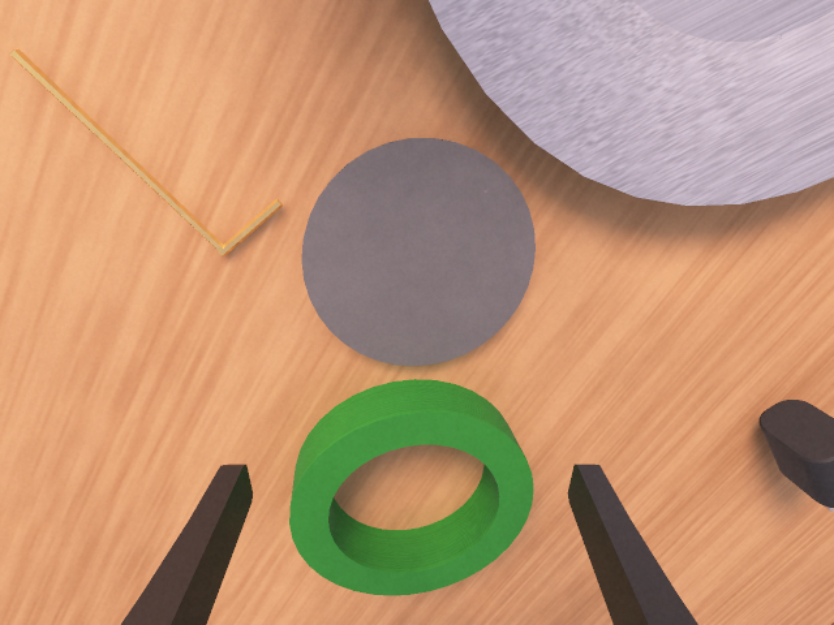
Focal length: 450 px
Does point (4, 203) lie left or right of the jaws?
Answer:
left
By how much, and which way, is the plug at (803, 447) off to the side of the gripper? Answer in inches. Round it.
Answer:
7 to the right
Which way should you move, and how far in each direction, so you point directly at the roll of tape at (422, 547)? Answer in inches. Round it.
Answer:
0 to the right, 5 down
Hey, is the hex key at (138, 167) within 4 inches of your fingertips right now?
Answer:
No.
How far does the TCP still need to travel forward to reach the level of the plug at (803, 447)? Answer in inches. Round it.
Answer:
3
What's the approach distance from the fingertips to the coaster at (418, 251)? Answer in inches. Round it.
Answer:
3
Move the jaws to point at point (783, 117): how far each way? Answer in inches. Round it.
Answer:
5 to the right, 3 up
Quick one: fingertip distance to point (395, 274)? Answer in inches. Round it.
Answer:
3
